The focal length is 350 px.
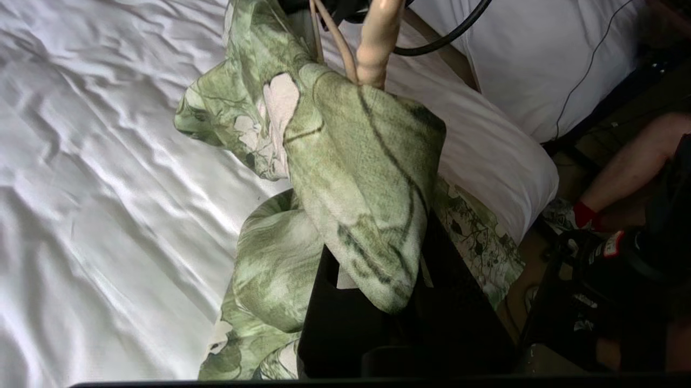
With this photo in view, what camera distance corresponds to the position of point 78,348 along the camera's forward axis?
29.9 cm

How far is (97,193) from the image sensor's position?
0.366 metres

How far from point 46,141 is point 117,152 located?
2.67 inches

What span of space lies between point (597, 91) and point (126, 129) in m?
1.213

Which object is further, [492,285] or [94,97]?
[492,285]

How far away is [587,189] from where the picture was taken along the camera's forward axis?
129.7cm

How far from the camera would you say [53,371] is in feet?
0.934

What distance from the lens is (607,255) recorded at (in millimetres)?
441

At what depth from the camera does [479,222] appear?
502mm

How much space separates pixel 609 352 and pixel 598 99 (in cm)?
93.4

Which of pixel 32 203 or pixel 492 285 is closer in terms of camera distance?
pixel 32 203

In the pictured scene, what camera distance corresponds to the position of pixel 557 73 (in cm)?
101.3

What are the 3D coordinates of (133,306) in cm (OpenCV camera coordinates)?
(-19.7, 9.9, 32.4)

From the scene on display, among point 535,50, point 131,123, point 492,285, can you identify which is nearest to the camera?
point 131,123

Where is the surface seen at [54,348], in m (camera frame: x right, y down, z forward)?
(-0.245, 0.125, 0.293)

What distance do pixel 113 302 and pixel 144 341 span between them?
4.8 cm

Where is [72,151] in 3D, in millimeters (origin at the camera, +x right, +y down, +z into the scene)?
(-295, -53, 375)

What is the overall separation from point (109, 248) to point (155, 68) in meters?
0.249

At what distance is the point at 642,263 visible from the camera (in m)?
0.408

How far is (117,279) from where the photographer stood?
1.091 ft

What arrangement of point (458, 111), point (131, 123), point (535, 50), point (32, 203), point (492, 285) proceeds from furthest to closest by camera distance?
point (535, 50) → point (458, 111) → point (492, 285) → point (131, 123) → point (32, 203)

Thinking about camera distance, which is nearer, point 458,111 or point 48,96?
point 48,96

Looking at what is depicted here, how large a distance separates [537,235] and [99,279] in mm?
1392
